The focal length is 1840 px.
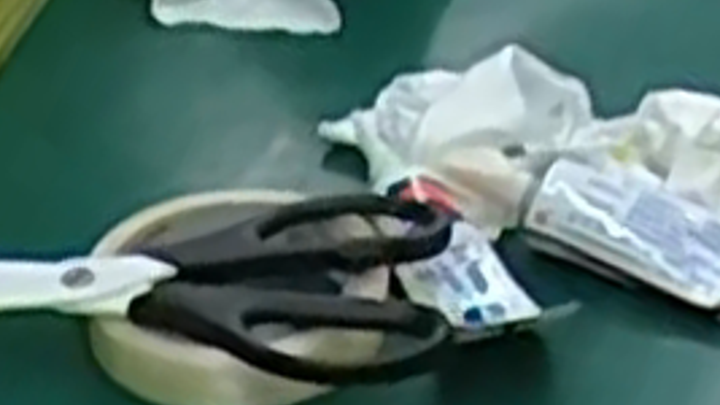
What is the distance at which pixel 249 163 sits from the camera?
71.8 cm

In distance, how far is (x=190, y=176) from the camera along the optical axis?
72.5cm

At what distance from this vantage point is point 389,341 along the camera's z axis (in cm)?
55.3

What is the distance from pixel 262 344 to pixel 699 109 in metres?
0.198

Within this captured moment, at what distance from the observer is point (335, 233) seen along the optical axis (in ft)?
2.019

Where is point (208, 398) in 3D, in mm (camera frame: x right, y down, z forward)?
(-46, 60, 561)

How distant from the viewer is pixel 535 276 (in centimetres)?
61.0

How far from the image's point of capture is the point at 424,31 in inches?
32.62

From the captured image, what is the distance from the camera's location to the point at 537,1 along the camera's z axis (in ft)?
2.693

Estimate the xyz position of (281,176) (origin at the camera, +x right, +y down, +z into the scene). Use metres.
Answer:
(-0.030, -0.010, 0.705)

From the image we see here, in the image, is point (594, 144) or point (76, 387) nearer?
point (76, 387)

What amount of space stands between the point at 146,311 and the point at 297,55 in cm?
24.0

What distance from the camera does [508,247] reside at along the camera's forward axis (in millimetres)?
628

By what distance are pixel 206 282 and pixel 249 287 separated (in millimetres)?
14

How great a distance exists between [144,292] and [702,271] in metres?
0.177

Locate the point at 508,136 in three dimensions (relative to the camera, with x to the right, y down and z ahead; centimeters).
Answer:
(5.2, -2.3, 66.1)

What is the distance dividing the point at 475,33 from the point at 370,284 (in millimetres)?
247

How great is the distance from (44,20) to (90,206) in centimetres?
11.9

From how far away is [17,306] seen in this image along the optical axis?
1.891ft
